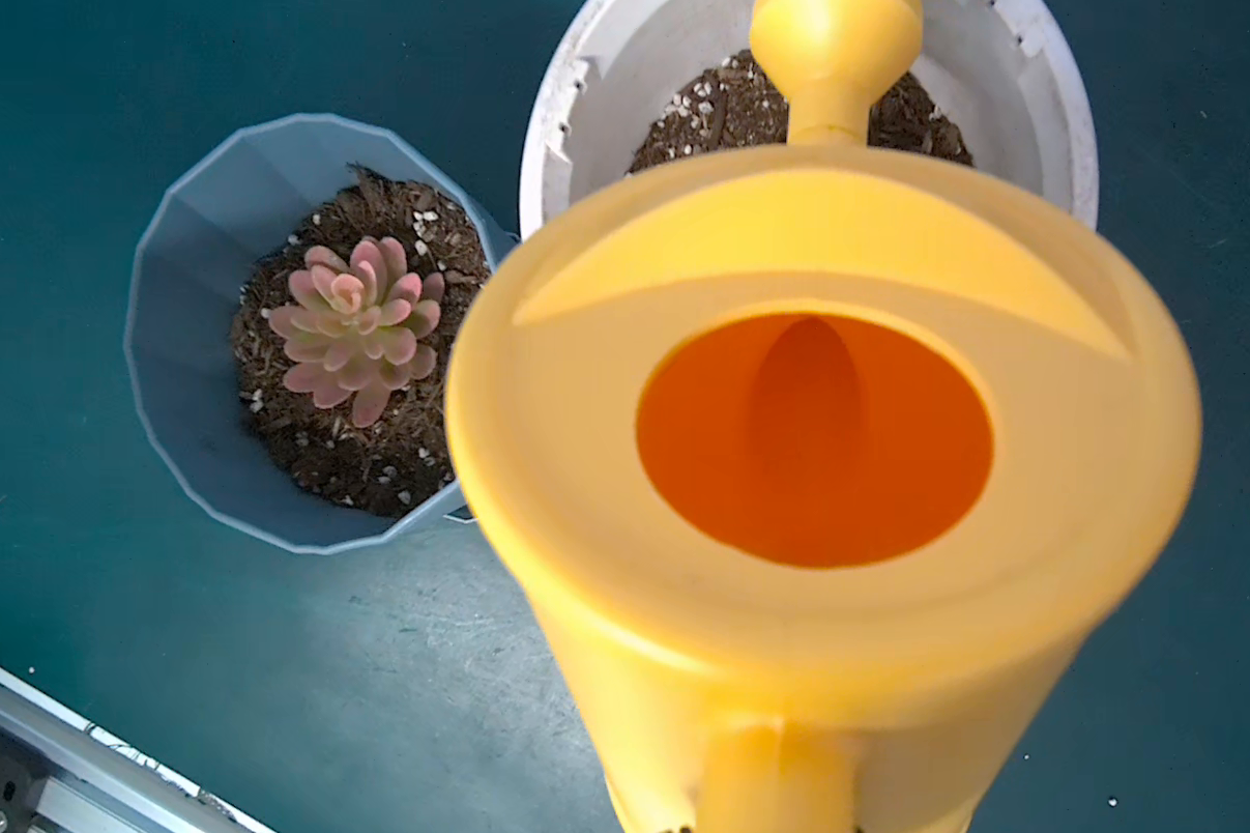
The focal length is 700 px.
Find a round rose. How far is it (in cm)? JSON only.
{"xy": [835, 16], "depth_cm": 16.2}
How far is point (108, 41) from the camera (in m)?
0.376
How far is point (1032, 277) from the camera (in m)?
0.087
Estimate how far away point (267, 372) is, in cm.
27.4
